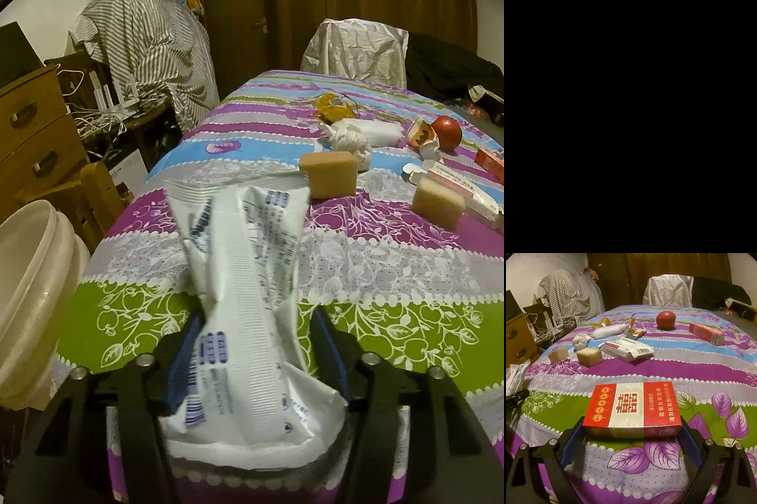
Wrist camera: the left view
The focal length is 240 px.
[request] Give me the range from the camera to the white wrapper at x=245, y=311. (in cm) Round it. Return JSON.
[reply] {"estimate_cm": 8}
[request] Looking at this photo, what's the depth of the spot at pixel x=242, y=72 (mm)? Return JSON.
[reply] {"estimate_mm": 1928}
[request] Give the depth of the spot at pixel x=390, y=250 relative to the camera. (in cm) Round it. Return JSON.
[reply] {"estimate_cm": 15}
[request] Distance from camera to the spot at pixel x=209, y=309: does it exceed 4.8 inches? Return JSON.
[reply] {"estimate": false}
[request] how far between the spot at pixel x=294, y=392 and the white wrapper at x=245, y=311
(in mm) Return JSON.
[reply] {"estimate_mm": 35}
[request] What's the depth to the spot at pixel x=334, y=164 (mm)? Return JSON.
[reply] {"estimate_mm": 168}
